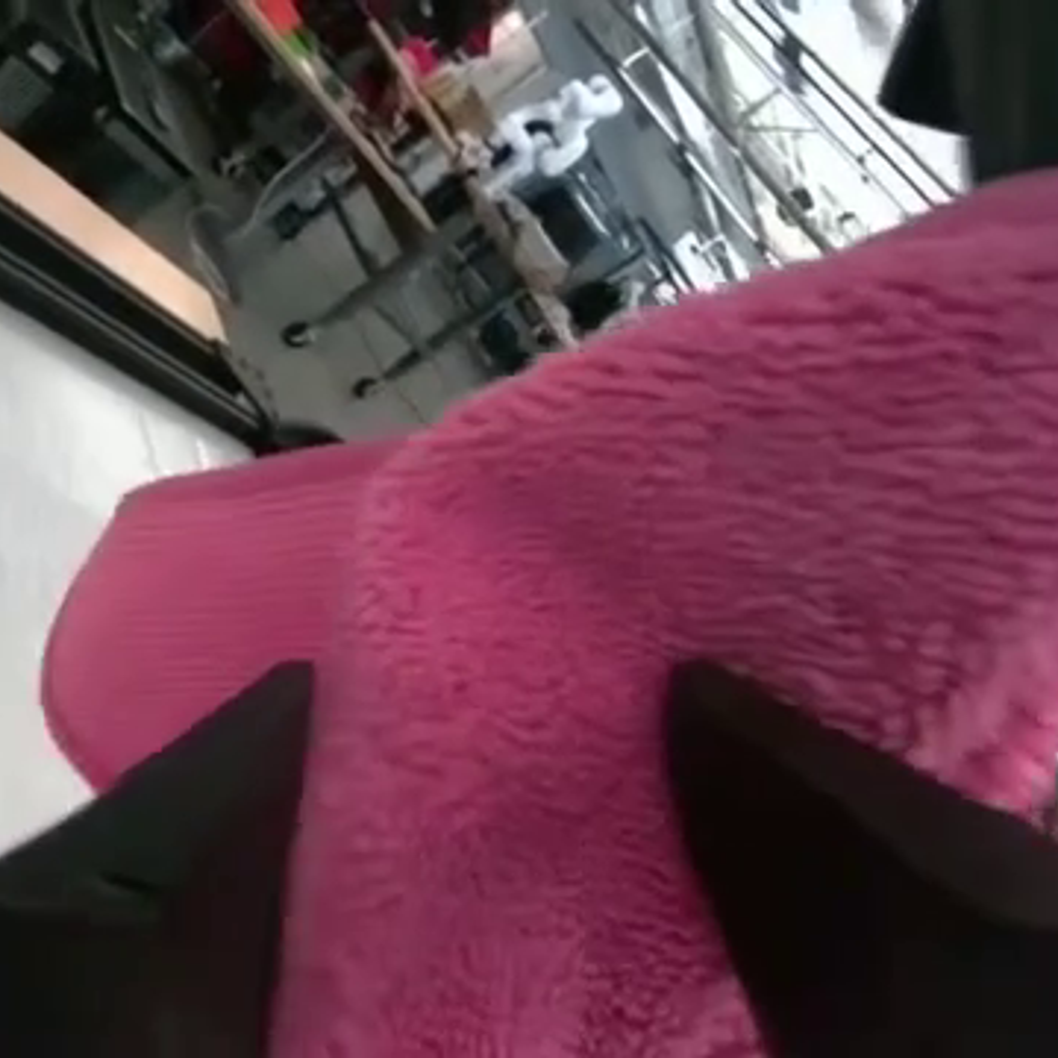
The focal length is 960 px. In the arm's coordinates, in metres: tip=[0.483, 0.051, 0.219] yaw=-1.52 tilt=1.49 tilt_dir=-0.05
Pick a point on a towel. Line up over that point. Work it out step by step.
Towel: at (486, 797)
Spot straight below the gripper: (494, 693)
Gap right in the picture ≈ 0.001 m
Gap up in the picture ≈ -0.013 m
Picture right, in the arm's axes = (cos(yaw), sin(yaw)) = (cos(-1.52), sin(-1.52)) = (0.051, -0.999)
Picture up, in the arm's axes = (-sin(yaw), cos(yaw)) = (0.999, 0.051)
Move = gap right × picture right + gap up × picture up = 0.001 × (0.051, -0.999) + (-0.013) × (0.999, 0.051) = (-0.013, -0.002) m
Target = tip + move = (0.483, 0.051) + (-0.013, -0.002) = (0.470, 0.049) m
Length of the move = √((-0.013)² + (-0.002)²) = 0.013 m
Lined up before the move (within 0.02 m)? 0.013 < 0.02, so yes
